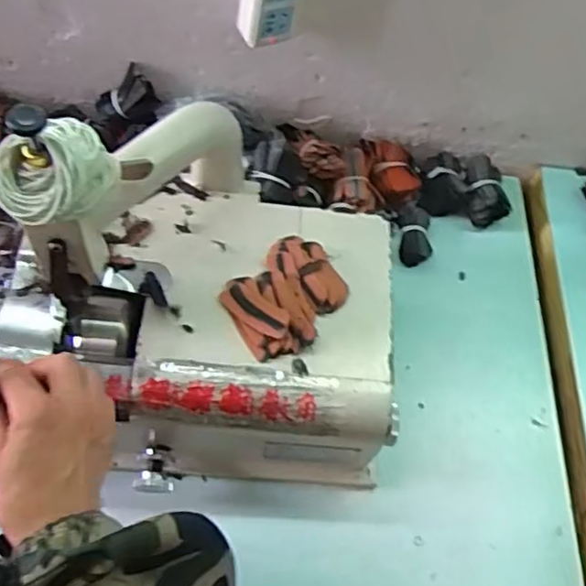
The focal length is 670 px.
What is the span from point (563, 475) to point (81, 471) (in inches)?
20.47

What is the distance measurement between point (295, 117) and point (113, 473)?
0.458m

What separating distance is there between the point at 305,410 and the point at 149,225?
0.734 feet

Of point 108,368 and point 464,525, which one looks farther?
point 464,525

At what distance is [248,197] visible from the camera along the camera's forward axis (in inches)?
26.11

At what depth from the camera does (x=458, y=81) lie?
0.786 m

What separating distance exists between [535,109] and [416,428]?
1.370ft

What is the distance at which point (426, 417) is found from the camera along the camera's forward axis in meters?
0.729

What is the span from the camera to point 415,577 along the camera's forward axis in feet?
2.133

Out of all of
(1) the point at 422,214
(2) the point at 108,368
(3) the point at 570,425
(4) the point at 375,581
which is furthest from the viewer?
(1) the point at 422,214

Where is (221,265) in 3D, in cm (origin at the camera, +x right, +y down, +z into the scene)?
(-6.7, -2.5, 62.3)

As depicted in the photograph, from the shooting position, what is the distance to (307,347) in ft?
1.935

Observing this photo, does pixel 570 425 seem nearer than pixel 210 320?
No

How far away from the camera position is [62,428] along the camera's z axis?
414 millimetres

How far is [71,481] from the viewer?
1.371 feet

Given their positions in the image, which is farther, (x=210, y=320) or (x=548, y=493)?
(x=548, y=493)

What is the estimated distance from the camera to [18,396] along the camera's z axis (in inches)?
16.56

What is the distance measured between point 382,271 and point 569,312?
29.7cm

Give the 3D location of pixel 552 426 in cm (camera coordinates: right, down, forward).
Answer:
(28.6, 14.7, 73.9)

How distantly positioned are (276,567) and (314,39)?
539mm

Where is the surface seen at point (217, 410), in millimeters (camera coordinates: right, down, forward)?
(-64, 99, 569)

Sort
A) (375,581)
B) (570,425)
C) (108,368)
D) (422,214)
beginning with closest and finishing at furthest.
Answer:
(108,368) < (375,581) < (570,425) < (422,214)

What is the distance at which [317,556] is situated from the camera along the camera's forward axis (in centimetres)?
65.1
